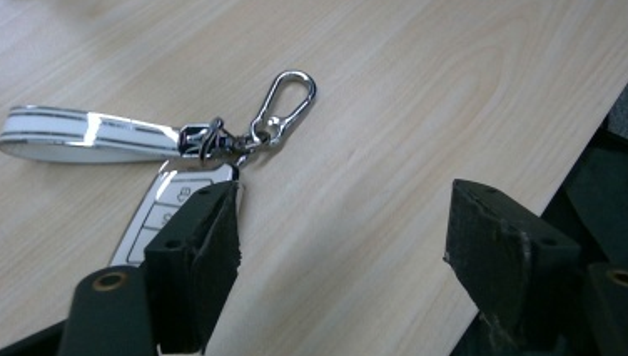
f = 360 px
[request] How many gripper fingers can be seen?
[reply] There are two gripper fingers in view.
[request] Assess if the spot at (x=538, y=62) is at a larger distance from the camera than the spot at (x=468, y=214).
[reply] Yes
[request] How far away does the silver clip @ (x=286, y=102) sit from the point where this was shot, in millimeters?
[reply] 177
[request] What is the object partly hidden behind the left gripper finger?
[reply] A car key fob
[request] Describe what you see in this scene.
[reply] A car key fob with a shiny white and silver strap and a metal clip lies on a light wood-grain table. Two black gripper fingers reach in from the bottom of the picture, and the left one covers part of the fob. The edge of the table runs along the right side, with a dark area beyond it.
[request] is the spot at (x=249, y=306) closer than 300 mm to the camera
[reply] Yes
